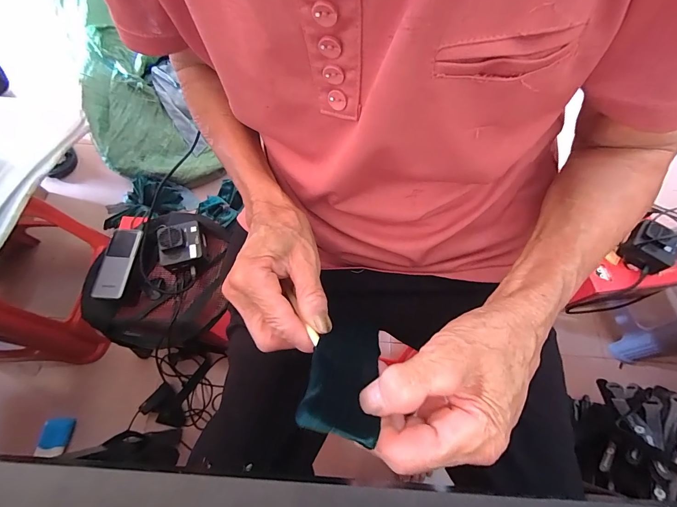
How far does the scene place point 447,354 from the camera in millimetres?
167

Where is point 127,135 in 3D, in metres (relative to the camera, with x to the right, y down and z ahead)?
(-0.615, -0.345, 0.947)

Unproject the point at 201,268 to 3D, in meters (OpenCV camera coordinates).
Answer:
(-0.257, 0.028, 0.613)

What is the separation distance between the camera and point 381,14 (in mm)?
156

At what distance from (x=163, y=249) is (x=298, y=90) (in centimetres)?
47.4

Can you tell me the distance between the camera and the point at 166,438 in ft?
2.575

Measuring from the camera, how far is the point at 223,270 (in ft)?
2.081

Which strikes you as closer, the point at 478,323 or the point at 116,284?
the point at 478,323

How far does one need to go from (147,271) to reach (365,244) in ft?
1.532

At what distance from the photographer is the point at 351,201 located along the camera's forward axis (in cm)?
28.4

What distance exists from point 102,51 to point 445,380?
4.079 ft

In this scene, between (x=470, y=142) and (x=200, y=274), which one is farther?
(x=200, y=274)

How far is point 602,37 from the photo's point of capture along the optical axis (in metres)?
0.156

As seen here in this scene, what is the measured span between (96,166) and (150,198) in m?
0.415

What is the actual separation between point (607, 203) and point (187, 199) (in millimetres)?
1077

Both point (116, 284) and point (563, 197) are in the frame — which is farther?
point (116, 284)

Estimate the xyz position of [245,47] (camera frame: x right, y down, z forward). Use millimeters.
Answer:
(-56, -125, 196)

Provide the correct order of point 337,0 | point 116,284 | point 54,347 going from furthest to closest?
point 54,347
point 116,284
point 337,0

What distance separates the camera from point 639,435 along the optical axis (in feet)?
1.897

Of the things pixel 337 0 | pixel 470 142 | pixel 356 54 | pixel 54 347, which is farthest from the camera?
pixel 54 347

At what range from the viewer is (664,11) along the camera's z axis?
15.1 cm

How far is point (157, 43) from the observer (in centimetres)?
26.2

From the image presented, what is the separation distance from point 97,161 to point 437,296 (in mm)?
1350
